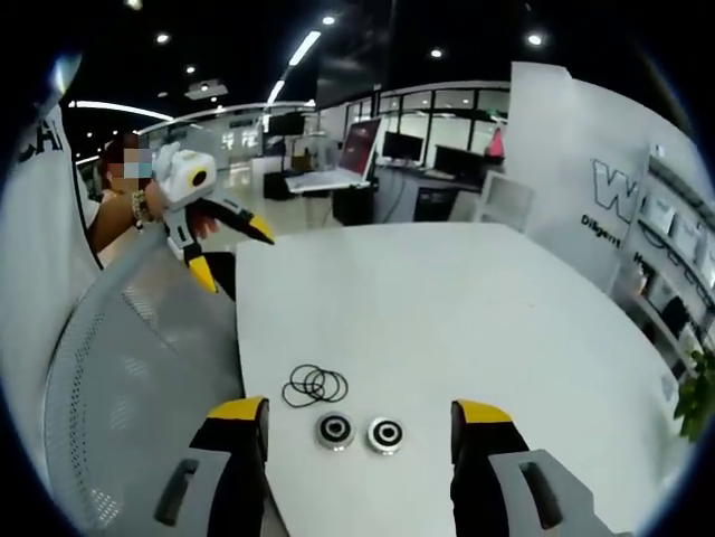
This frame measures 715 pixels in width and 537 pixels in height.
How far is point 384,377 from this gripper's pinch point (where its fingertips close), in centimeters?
17.5

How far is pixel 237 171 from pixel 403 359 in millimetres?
5138

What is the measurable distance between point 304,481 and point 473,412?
193 millimetres

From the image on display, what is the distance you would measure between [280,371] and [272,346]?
4.7 cm

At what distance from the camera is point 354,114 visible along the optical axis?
3.810 m

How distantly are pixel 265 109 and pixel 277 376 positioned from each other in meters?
5.351

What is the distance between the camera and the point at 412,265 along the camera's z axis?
1.772 feet

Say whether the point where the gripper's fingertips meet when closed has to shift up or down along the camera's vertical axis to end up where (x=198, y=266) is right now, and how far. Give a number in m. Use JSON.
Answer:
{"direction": "up", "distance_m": 0.084}

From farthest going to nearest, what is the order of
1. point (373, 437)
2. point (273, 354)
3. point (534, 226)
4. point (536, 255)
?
1. point (534, 226)
2. point (536, 255)
3. point (273, 354)
4. point (373, 437)

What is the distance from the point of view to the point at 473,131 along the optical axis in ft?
8.703

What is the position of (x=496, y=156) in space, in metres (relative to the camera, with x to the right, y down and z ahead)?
(1.396, -1.336, 1.855)

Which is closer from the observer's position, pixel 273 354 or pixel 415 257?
pixel 273 354

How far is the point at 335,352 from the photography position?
0.314 meters

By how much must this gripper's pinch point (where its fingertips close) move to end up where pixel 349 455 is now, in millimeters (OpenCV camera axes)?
(-16, 114, 75)

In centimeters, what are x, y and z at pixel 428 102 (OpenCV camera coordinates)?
(119.2, -322.1, 308.0)

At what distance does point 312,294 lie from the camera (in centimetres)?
41.4

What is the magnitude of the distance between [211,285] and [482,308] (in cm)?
46.2

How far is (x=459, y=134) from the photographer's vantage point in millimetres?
2875

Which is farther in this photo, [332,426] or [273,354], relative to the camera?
[273,354]

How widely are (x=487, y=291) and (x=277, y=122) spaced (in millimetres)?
3528

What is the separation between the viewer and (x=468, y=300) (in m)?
0.448

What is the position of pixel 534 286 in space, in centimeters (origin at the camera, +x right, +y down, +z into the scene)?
(48.8, 0.1, 53.1)

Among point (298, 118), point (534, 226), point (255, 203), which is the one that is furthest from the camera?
point (255, 203)

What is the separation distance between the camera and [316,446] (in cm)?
20.5

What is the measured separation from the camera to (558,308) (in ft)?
1.502

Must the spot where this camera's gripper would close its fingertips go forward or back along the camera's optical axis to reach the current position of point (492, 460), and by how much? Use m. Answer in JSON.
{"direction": "back", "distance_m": 0.073}

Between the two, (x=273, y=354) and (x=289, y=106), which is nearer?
(x=273, y=354)
